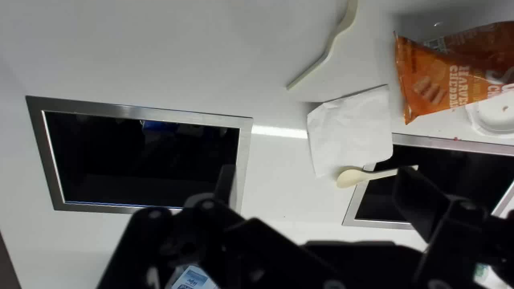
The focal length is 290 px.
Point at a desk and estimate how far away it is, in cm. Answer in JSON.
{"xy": [160, 48], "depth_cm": 35.8}
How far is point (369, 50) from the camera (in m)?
0.374
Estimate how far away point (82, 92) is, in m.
0.379
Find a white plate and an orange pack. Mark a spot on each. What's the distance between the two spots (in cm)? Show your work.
White plate: at (491, 117), depth ≈ 43.2 cm
Orange pack: at (445, 78), depth ≈ 32.8 cm
Difference across the image ≈ 13.6 cm
Depth difference = 43.2 − 32.8 = 10.4 cm
Straight-line distance = √(difference across the image² + depth difference²) = √(13.6² + 10.4²) = 17.1 cm
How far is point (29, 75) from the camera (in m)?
0.366
